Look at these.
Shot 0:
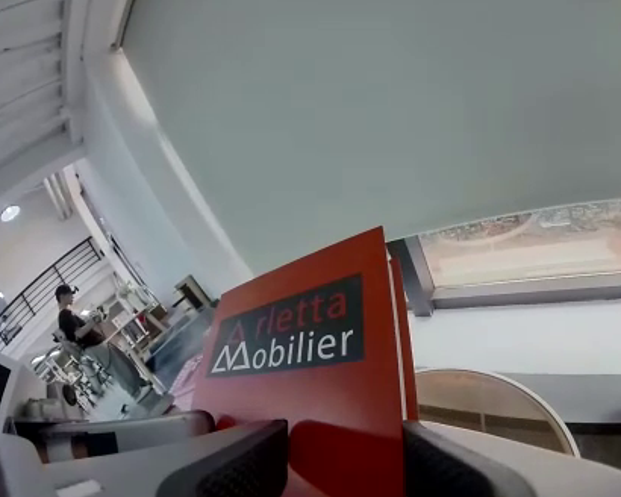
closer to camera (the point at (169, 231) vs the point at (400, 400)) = The point at (400, 400)
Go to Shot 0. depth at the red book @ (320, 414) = 10 cm
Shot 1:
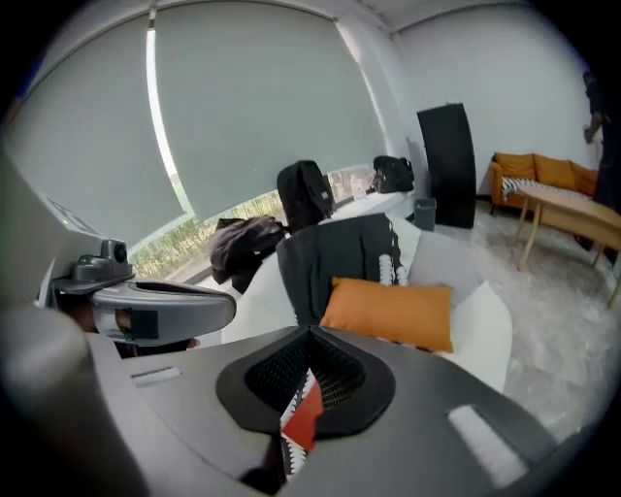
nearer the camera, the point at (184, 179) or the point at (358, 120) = The point at (184, 179)
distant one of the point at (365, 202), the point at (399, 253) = The point at (365, 202)
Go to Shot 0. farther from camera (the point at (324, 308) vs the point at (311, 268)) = The point at (311, 268)
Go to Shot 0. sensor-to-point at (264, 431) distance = 8 cm
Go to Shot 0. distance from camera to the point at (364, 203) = 72 cm
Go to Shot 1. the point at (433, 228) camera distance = 96 cm
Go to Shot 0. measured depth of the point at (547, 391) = 30 cm
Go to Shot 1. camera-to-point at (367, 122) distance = 103 cm
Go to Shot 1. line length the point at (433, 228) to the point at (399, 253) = 84 cm
